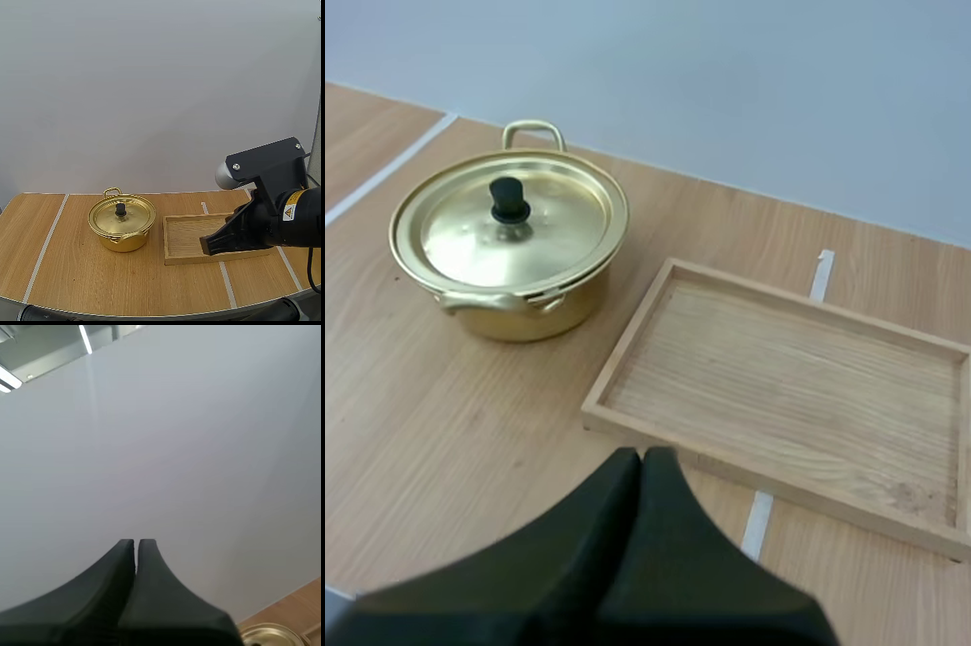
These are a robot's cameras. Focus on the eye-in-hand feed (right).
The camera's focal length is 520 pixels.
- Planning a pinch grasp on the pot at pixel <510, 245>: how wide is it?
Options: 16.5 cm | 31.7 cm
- 16.5 cm
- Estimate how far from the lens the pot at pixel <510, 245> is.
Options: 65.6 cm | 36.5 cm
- 36.5 cm
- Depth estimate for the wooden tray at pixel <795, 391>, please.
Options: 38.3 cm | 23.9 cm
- 38.3 cm
